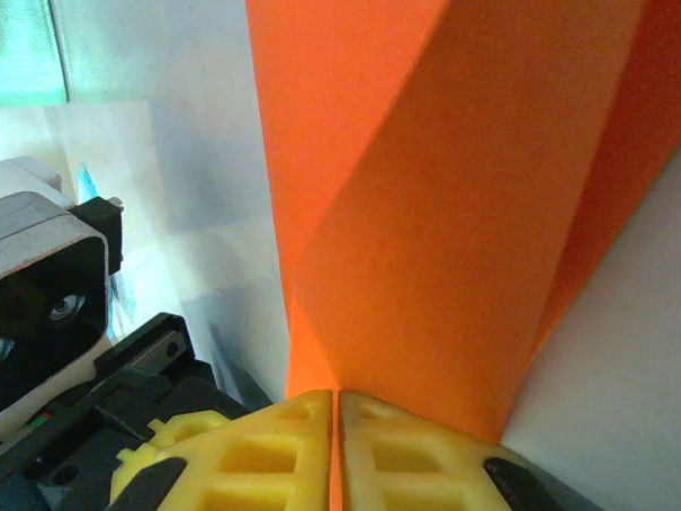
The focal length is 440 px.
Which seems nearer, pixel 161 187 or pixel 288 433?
pixel 288 433

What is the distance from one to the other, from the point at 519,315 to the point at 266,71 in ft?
0.238

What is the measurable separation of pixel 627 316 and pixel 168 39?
0.156 m

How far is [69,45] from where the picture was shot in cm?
33.3

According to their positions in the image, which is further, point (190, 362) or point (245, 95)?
point (190, 362)

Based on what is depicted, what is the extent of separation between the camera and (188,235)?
0.183m

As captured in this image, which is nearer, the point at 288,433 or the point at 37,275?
the point at 288,433

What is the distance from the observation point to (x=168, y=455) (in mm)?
65

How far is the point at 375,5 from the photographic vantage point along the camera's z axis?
67mm

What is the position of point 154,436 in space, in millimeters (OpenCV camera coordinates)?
(-52, 51, 123)

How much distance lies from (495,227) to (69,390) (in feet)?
0.477

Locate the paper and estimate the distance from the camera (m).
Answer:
[447,207], 0.066 m

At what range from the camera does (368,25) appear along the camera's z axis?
70 millimetres

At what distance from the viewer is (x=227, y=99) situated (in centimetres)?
12.0

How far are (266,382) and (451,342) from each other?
9.1cm

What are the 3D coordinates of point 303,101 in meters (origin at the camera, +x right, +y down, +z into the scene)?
(-0.007, -0.031, 0.089)

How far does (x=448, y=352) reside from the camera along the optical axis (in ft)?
0.244

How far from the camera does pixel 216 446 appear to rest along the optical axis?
0.221 feet
